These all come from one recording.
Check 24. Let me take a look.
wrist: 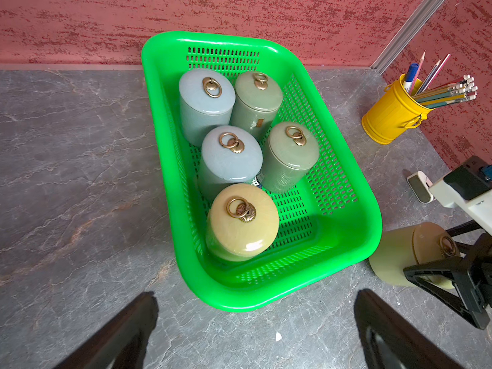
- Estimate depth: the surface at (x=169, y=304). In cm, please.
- Its depth is about 25.9 cm.
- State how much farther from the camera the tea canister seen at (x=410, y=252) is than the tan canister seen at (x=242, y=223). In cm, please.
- Looks like 4.8 cm.
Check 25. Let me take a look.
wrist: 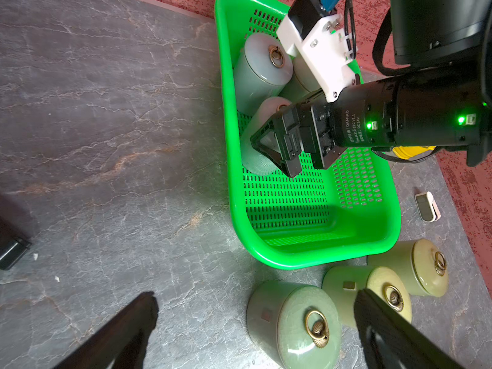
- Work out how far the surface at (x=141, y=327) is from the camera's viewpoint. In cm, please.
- Estimated at 8.5 cm.
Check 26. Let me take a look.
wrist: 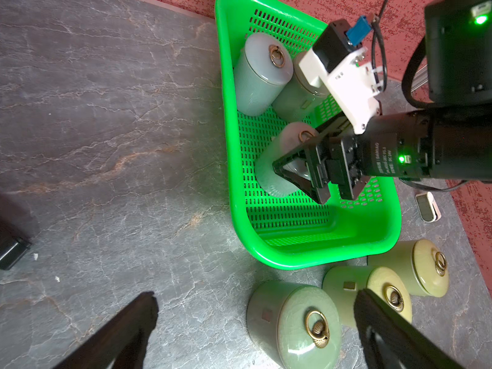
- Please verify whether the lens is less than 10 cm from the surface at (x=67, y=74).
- no
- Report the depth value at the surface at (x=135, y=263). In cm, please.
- About 24.2 cm.
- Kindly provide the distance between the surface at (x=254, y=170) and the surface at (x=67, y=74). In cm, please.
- Around 27.1 cm.
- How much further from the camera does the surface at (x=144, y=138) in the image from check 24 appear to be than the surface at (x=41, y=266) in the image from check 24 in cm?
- 10.0 cm farther.
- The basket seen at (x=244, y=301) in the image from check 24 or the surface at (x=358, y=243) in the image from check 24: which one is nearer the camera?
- The basket seen at (x=244, y=301) in the image from check 24 is closer to the camera.
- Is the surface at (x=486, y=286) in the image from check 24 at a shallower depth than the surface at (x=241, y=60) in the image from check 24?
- yes
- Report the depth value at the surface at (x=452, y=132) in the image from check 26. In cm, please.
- I'd say 13.8 cm.
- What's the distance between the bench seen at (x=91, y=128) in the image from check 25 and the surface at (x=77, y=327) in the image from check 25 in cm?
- That's roughly 20.5 cm.
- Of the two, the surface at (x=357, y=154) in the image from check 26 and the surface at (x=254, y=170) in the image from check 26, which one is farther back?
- The surface at (x=254, y=170) in the image from check 26, it's more distant.
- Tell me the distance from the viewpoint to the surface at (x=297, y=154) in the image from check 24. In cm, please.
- Its depth is about 28.6 cm.
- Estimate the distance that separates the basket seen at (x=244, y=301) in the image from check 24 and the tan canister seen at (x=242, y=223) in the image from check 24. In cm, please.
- That's roughly 6.8 cm.
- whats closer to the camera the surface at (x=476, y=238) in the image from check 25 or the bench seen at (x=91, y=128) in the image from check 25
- the bench seen at (x=91, y=128) in the image from check 25
